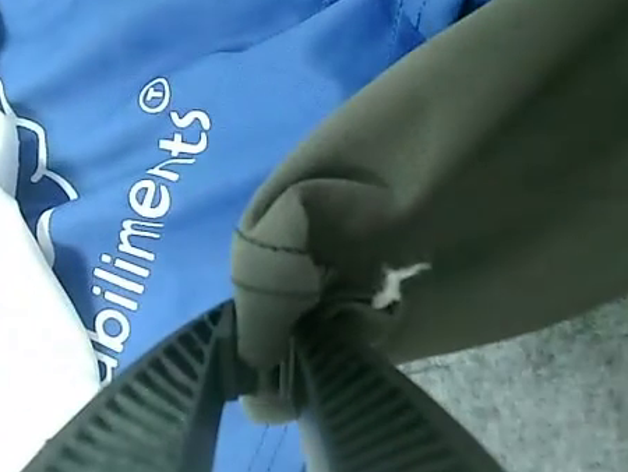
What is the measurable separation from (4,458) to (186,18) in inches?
6.17

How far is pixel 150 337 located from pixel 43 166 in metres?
0.07

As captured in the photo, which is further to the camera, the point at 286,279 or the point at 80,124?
the point at 80,124

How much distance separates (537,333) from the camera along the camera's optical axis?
0.655 ft

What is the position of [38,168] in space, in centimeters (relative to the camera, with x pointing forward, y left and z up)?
(21.8, 9.6, 2.4)

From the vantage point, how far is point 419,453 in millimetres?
89

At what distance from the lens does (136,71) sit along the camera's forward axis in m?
0.21

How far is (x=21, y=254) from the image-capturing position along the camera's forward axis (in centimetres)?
19.7

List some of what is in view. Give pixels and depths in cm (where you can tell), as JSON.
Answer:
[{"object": "olive shirt", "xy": [522, 154]}, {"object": "blue printed shirt", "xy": [203, 55], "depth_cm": 20.3}]

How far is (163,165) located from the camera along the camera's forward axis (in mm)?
205

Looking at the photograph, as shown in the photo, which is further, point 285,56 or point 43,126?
point 43,126

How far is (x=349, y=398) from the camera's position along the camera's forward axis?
0.10 metres

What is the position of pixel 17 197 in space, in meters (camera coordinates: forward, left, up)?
(0.219, 0.104, 0.013)

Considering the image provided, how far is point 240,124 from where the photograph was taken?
19.9 centimetres

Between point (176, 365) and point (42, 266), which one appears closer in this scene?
point (176, 365)

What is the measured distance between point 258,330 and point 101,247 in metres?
0.11

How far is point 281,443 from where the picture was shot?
20.8 cm

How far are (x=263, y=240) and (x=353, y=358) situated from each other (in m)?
0.03
